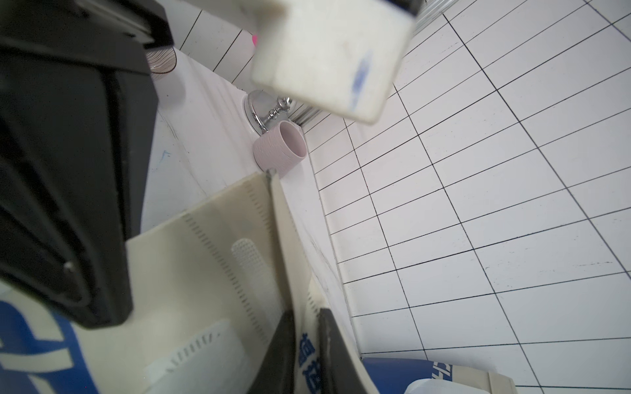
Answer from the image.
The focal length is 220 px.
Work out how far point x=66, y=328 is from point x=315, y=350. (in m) 0.094 m.
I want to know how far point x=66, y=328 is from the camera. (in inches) 3.2 in.
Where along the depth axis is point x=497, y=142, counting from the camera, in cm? 44.5 cm.
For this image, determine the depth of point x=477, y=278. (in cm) 43.2 cm.
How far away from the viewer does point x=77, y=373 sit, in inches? 3.3 in.
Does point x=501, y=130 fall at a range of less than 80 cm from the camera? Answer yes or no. Yes.
